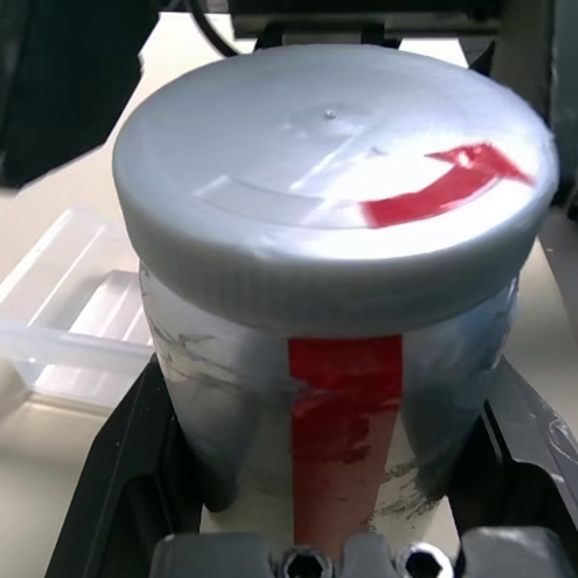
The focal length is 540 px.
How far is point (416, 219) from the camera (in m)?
0.056
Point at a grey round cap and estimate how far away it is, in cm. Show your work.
Location: (313, 189)
Edges: (118, 190), (554, 190)
Span in the image = 554 - 118 = 436 px
True span ≈ 5.0 cm
Distance = focal length * true span / span in the image = 540 * 5.0 / 436 = 6.2 cm
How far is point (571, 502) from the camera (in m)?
0.071
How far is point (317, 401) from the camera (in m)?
0.066
